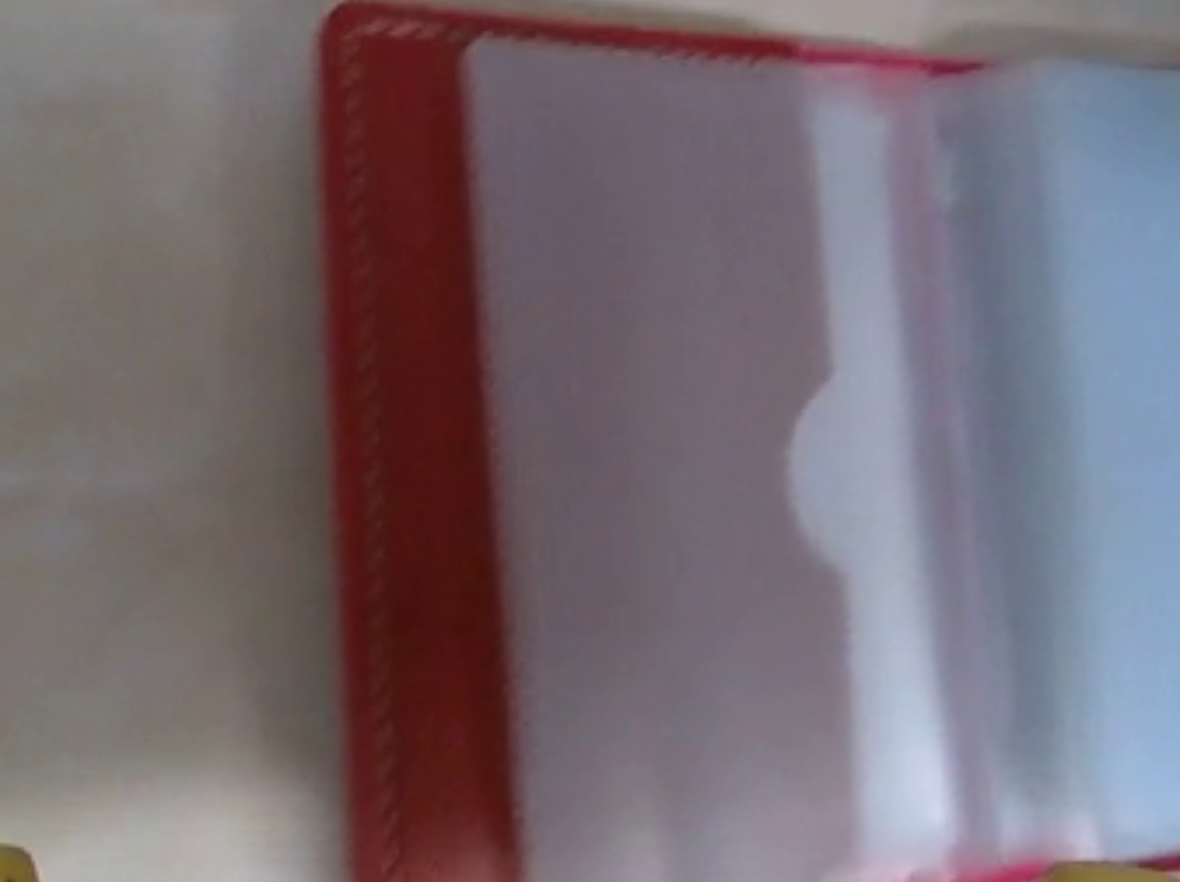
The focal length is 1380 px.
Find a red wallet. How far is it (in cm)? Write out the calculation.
Pixel: (912, 481)
Opposite edges: (986, 68), (1022, 879)
Apparent span = √((1022 − 986)² + (879 − 68)²) = 812 px
Actual span ≈ 9.9 cm
Depth = focal length × actual span ÷ apparent span = 1380 × 9.9 ÷ 812 = 16.8 cm
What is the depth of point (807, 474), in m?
0.158
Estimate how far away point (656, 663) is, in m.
0.149
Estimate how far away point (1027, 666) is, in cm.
16.4
